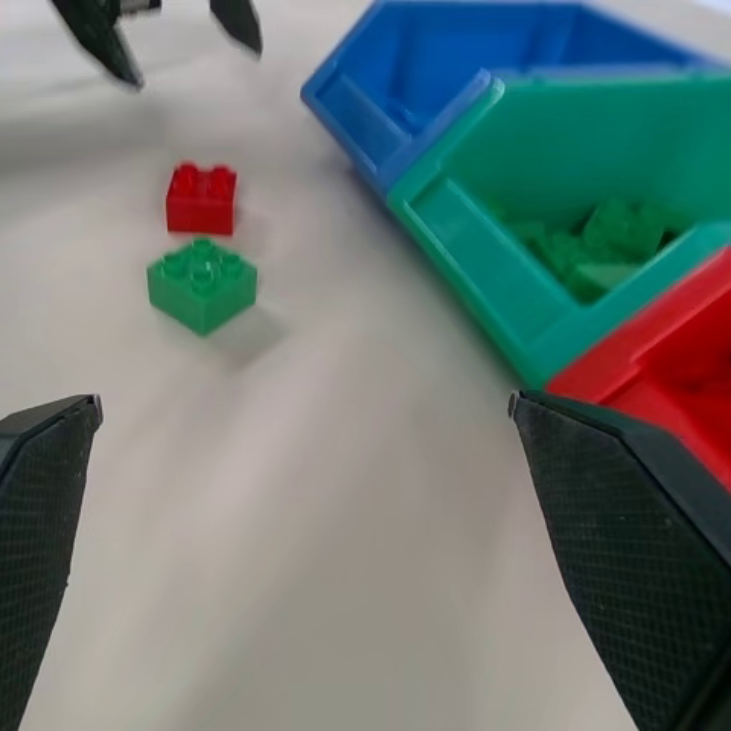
Numbering the items starting from the image's left edge, which gets number 1, the green block at pixel (203, 282) or the blue block at pixel (416, 60)?
The green block
If a card slides sideways across the lens and the green block at pixel (203, 282) is still visible after the blue block at pixel (416, 60) is hidden, which side did the card come from, left or right?
Right
